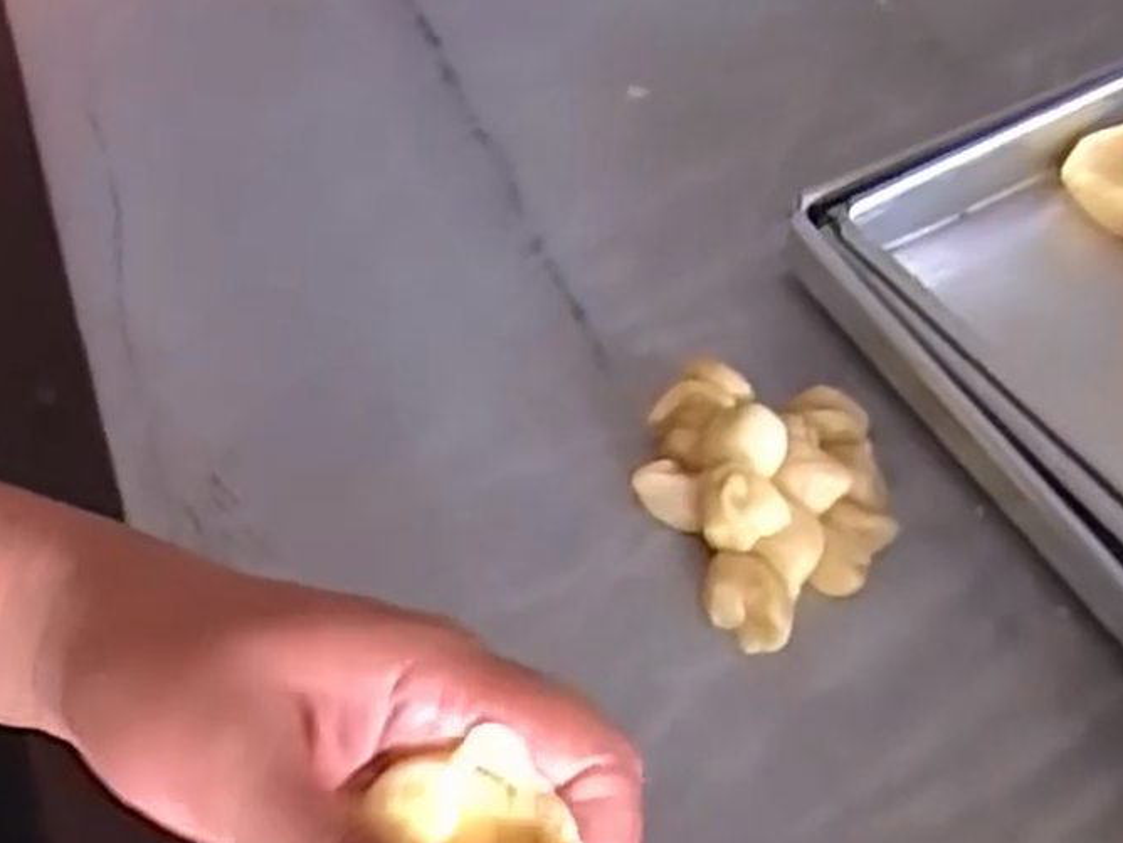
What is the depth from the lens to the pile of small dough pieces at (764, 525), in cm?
38.0
